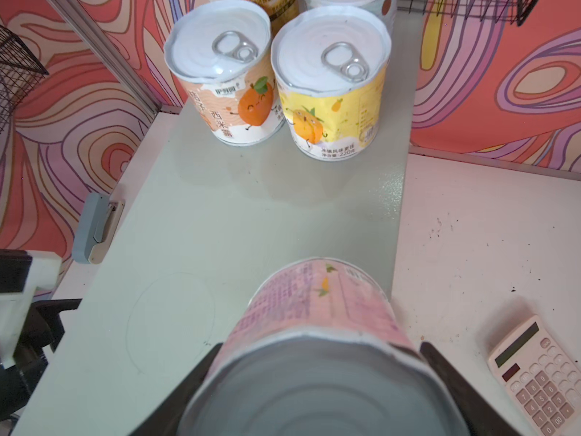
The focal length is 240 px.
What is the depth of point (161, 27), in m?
0.537
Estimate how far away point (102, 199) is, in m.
0.571
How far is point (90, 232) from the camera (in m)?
0.546
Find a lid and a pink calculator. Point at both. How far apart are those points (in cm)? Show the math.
Lid: at (217, 43), depth ≈ 16.8 cm
Pink calculator: at (544, 382), depth ≈ 39.8 cm
Offset across the image ≈ 57.0 cm
Depth offset = 39.8 - 16.8 = 23.0 cm
Distance = sqrt(offset across the image^2 + depth offset^2) = sqrt(57.0^2 + 23.0^2) = 61.5 cm
